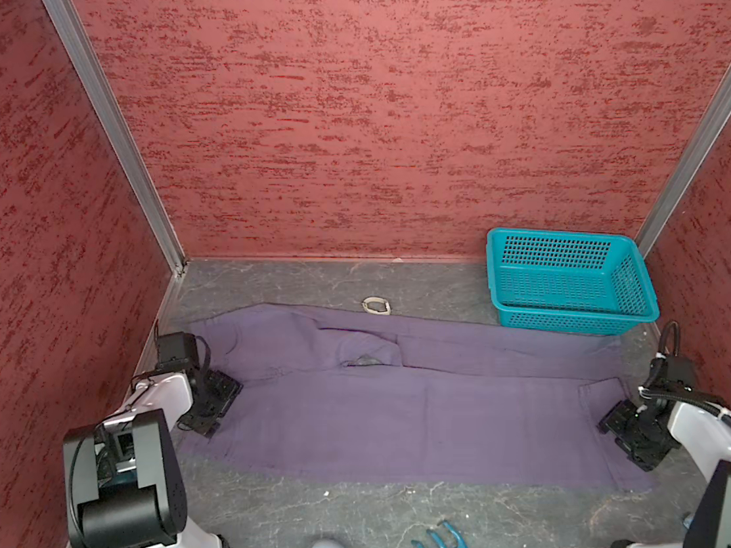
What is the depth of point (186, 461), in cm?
89.6
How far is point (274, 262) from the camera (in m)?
1.238
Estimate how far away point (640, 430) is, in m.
0.758
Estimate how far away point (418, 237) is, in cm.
121.6
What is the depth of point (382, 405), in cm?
102.3
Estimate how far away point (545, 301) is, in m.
1.155
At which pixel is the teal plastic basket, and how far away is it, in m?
(582, 281), 1.202 m
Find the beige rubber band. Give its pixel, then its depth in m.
(376, 308), 1.147 m
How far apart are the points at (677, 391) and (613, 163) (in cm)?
60.2
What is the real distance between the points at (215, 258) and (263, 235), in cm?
15.6
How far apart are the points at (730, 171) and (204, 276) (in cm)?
119.0
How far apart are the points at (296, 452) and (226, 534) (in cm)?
17.6
